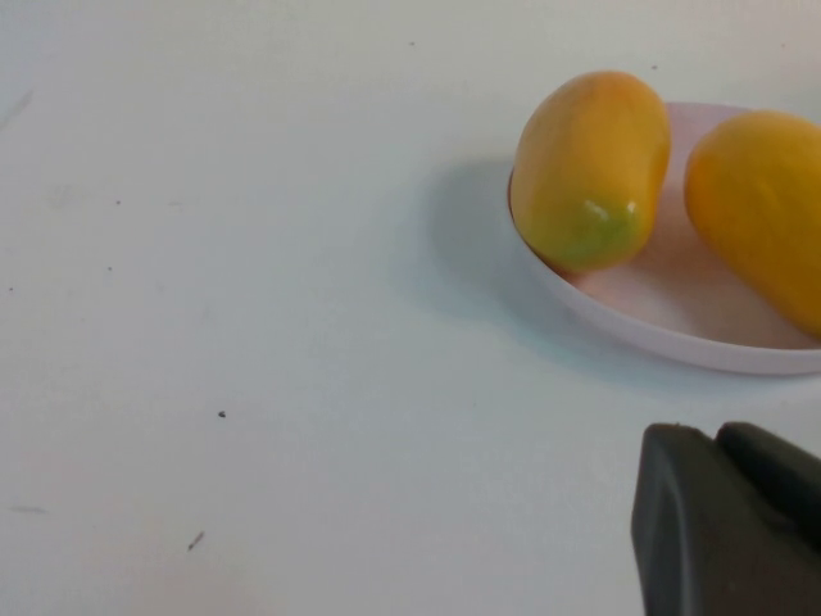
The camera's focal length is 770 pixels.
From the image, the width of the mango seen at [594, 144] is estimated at 59 mm.
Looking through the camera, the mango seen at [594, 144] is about 292 mm away.
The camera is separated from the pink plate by 318 mm.
